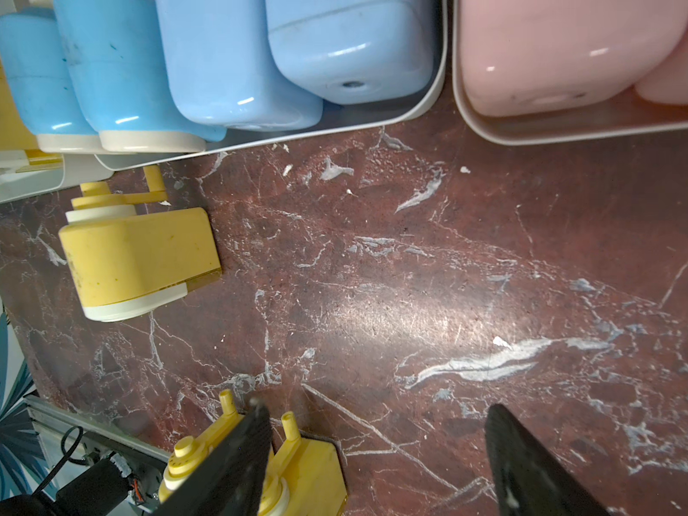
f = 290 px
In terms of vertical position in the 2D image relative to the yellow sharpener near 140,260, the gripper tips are further down.
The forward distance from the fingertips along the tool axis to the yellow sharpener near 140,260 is 11.4 cm.
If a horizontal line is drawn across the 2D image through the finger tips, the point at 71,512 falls below it.
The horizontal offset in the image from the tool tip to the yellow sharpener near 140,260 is 16.5 cm left.
